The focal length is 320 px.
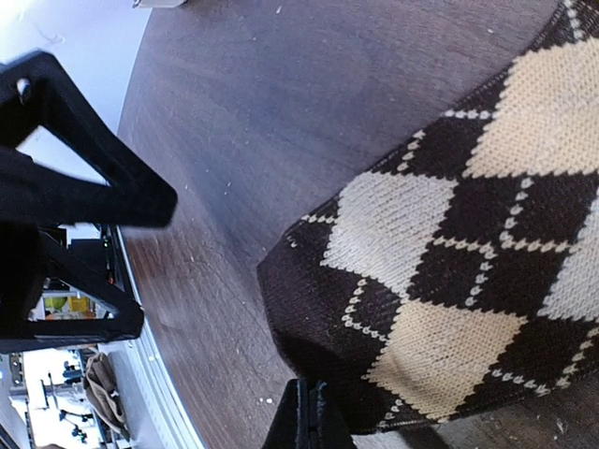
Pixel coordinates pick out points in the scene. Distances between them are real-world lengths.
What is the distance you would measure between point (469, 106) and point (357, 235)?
0.050 metres

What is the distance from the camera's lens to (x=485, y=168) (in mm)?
66

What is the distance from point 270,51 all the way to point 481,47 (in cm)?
10.1

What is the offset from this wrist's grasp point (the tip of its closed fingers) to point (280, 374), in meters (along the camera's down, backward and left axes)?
(0.013, -0.039, 0.012)

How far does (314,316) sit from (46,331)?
0.117 m

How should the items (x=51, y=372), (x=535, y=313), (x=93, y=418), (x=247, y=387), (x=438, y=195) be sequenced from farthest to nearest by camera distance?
(x=93, y=418), (x=51, y=372), (x=247, y=387), (x=438, y=195), (x=535, y=313)

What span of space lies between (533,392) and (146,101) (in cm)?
38.0

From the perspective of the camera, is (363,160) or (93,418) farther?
(93,418)

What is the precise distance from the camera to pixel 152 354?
0.926 ft

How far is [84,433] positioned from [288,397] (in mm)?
3904

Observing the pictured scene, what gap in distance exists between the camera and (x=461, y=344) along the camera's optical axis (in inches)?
2.73

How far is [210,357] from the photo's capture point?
0.181m

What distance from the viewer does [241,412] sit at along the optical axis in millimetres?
156

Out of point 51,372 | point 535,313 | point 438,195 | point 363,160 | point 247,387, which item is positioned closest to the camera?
point 535,313

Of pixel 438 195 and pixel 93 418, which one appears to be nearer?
pixel 438 195

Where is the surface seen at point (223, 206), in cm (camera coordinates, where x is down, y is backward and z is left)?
(-0.9, -16.5, 4.3)

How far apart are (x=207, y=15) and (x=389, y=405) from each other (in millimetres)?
263

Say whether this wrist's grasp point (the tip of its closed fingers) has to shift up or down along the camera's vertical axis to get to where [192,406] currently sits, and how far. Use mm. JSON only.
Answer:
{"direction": "down", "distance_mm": 91}

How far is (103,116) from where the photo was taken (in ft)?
1.491

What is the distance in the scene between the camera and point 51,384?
82.12 inches

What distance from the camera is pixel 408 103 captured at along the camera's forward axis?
0.286 ft

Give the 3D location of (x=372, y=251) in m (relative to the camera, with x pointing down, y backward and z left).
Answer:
(0.008, -0.091, -0.020)

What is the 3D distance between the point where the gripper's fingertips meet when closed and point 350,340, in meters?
0.022

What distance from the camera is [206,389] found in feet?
0.618

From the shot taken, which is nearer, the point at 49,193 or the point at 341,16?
the point at 49,193

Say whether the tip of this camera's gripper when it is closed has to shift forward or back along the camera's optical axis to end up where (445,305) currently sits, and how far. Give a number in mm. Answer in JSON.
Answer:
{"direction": "back", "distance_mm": 19}

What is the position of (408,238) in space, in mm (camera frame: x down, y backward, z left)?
(4, -82, -28)
